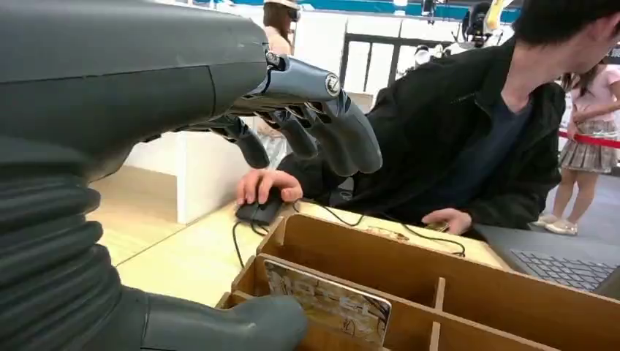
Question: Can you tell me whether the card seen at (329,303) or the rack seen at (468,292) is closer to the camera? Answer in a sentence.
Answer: Of the rack seen at (468,292) and the card seen at (329,303), the one nearer the lens is the card.

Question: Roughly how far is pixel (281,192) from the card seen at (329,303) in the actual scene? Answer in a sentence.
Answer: The vector from pixel (281,192) to the card seen at (329,303) has a length of 41.0 cm.

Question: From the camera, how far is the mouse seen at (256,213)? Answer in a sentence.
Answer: The z-distance from the camera to the mouse seen at (256,213) is 48.2 cm.

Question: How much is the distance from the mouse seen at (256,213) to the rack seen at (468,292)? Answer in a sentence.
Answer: The mouse seen at (256,213) and the rack seen at (468,292) sit about 36.0 cm from each other.

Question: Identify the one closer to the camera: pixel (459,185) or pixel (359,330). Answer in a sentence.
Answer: Looking at pixel (459,185) and pixel (359,330), what sits nearer the lens is pixel (359,330).

